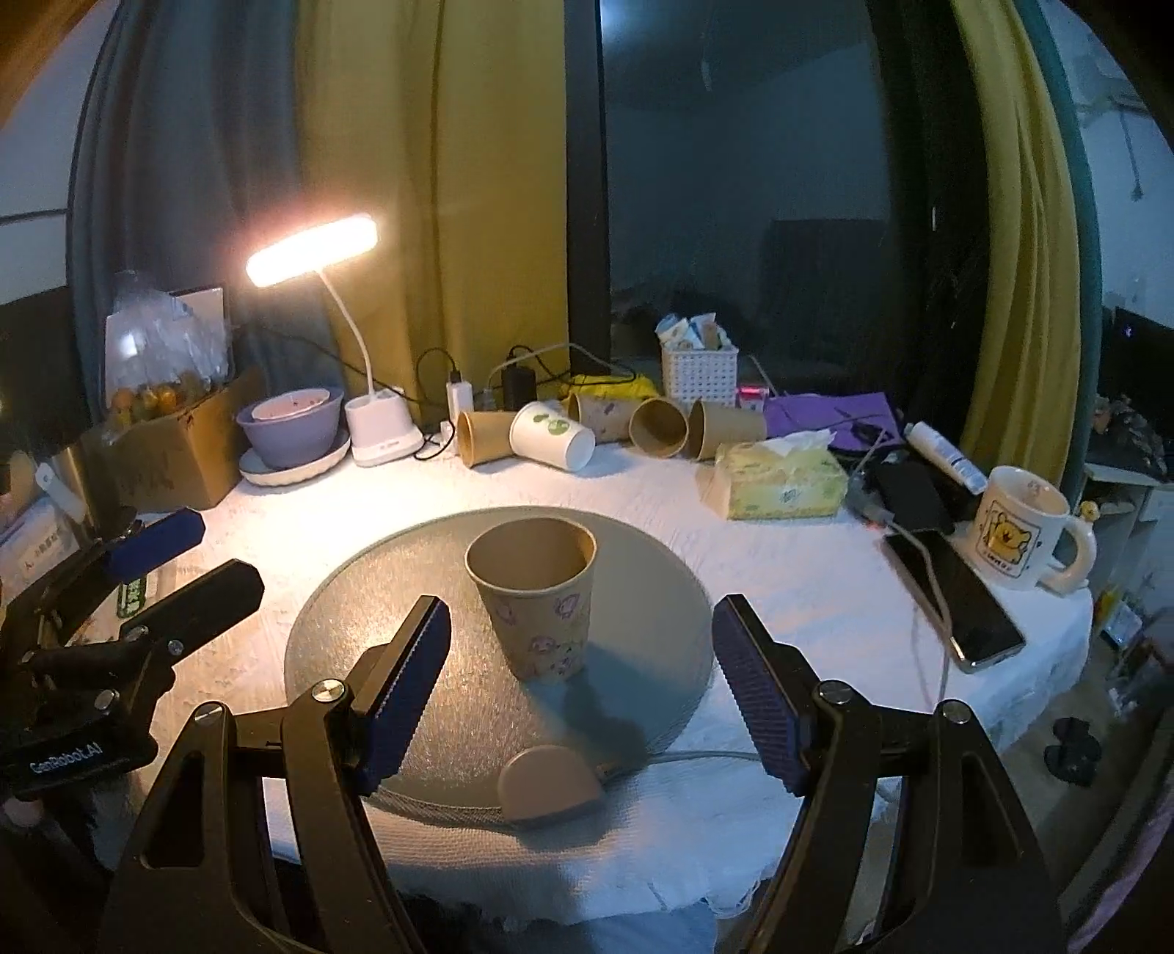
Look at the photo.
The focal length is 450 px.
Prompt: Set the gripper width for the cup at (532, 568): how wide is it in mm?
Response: about 58 millimetres

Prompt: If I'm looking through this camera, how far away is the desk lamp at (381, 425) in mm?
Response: about 584 millimetres

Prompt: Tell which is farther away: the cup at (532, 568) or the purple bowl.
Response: the purple bowl

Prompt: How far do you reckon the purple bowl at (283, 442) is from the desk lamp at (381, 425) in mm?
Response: about 143 millimetres

